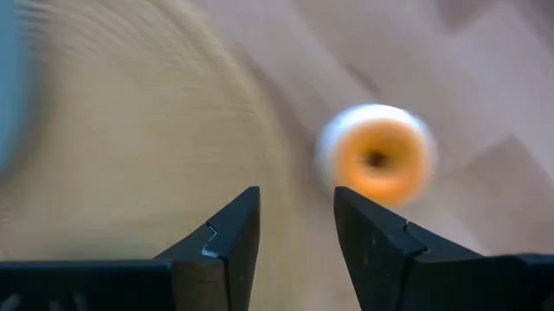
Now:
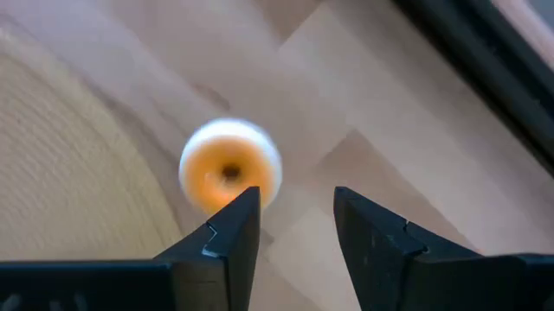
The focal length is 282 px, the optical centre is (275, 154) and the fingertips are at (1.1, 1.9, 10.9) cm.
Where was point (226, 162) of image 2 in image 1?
[379, 147]
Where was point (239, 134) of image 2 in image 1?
[399, 120]
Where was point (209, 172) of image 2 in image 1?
[360, 156]
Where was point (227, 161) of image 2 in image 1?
[381, 147]
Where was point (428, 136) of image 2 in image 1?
out of view
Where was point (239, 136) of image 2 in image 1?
[399, 122]
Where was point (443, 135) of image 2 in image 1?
out of view
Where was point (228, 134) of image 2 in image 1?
[387, 118]
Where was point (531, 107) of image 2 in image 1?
out of view
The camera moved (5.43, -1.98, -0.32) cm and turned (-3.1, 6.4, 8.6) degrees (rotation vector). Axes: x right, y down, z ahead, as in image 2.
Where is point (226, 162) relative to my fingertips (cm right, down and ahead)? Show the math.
Same point in image 1: (379, 147)
Lens distortion: small
Without the rotation = (379, 147) rotated by (3.1, -6.4, -8.6) degrees = (342, 120)
Disparity in x = 342 - 226 = 116 px
Pixels from centre = 342 - 275 = 67 px
Depth = (focal length * move right - pixels from centre * move ahead) / disparity = (282 * 5.43 - 67 * (-0.32)) / 116 = (1531.26 - (-21.44)) / 116 = 1552.7 / 116 = 13.4 cm
Right of the camera = (x - centre x) * depth / focal length = (226 - 275) * 13.4 / 282 = -2.3 cm
Down from the camera = (y - centre y) * depth / focal length = (162 - 154) * 13.4 / 282 = 0.4 cm
Offset = (right, down, depth) - fingertips = (-2.3, 0.4, 13.4) - (1.1, 1.9, 10.9) = (-3.4, -1.5, 2.5) cm
Between the fingers? no
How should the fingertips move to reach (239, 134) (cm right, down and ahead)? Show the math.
Same point in image 1: (399, 120)
Lens distortion: small
Without the rotation = (399, 120) rotated by (3.1, -6.4, -8.6) degrees = (357, 91)
Disparity in x = 357 - 239 = 118 px
Pixels from centre = 357 - 275 = 82 px
Depth = (focal length * move right - pixels from centre * move ahead) / disparity = (282 * 5.43 - 82 * (-0.32)) / 118 = (1531.26 - (-26.24)) / 118 = 1557.5 / 118 = 13.2 cm
Right of the camera = (x - centre x) * depth / focal length = (239 - 275) * 13.2 / 282 = -1.7 cm
Down from the camera = (y - centre y) * depth / focal length = (134 - 154) * 13.2 / 282 = -0.9 cm
Offset = (right, down, depth) - fingertips = (-1.7, -0.9, 13.2) - (1.1, 1.9, 10.9) = (-2.8, -2.8, 2.3) cm
Between the fingers? no
